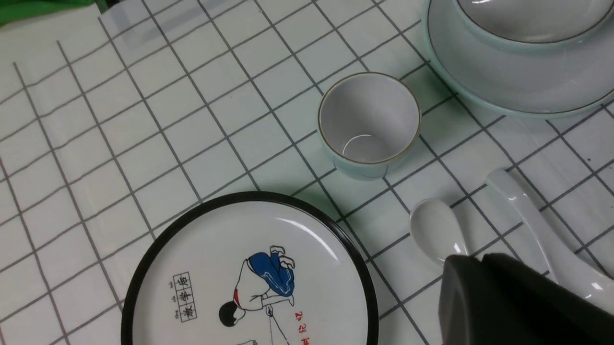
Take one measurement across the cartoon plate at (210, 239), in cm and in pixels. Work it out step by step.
True size: about 17.8 cm
Edge pixels: (136, 268), (366, 268)
Size in pixels = 366 - 136 = 230 px
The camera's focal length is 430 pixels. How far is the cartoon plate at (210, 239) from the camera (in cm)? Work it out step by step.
Depth = focal length * true size / size in pixels = 430 * 17.8 / 230 = 33.3 cm
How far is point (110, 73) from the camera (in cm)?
42.9
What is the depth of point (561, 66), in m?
0.39
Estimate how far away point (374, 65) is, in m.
0.41
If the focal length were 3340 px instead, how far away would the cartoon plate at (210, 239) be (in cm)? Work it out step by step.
Depth = focal length * true size / size in pixels = 3340 * 17.8 / 230 = 258.5 cm
